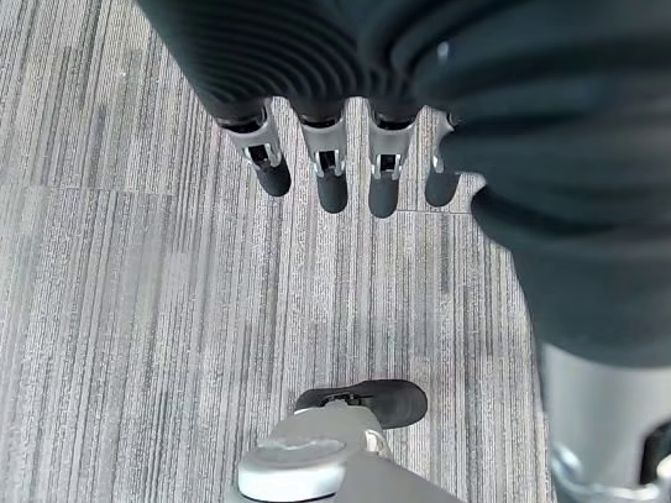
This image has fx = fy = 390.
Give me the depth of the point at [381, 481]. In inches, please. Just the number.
7.2
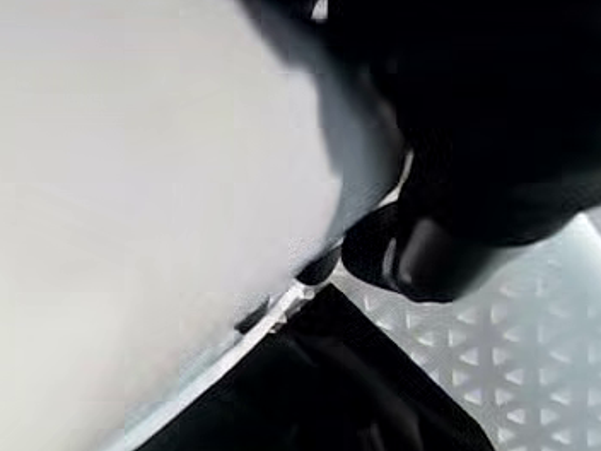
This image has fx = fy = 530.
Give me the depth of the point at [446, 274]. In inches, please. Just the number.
3.6
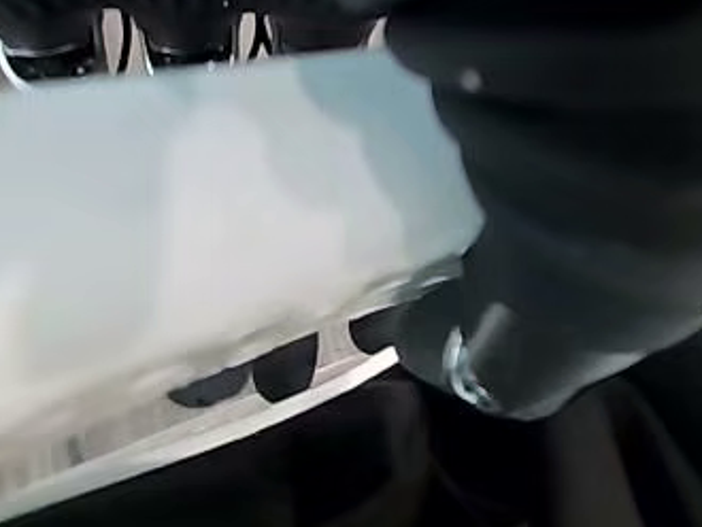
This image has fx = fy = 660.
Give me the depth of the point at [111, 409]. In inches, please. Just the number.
3.1
